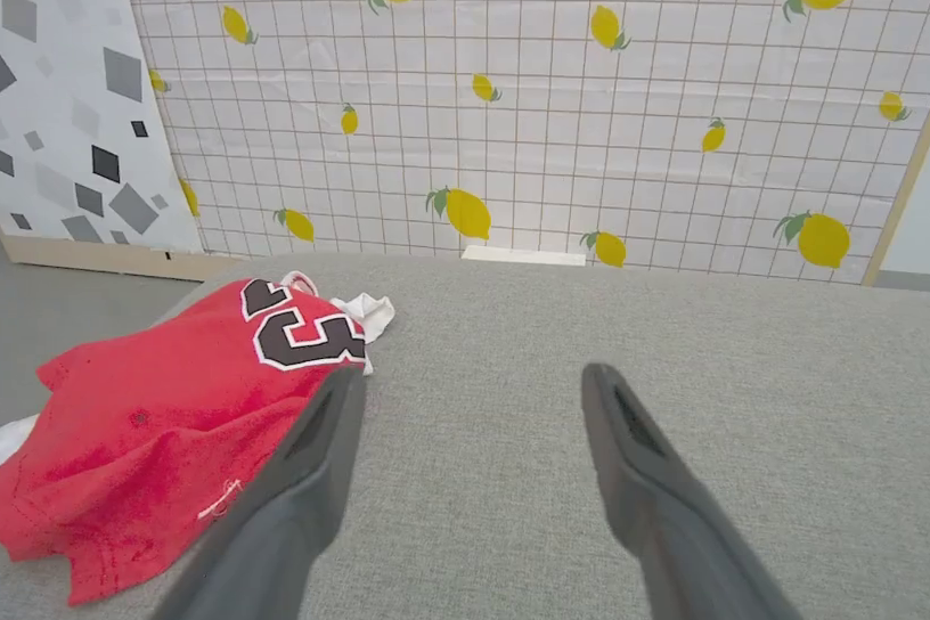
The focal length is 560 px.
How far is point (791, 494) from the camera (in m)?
0.257
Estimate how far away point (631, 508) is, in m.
0.081
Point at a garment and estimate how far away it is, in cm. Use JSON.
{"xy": [170, 432], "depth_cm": 24.7}
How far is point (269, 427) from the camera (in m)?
0.255
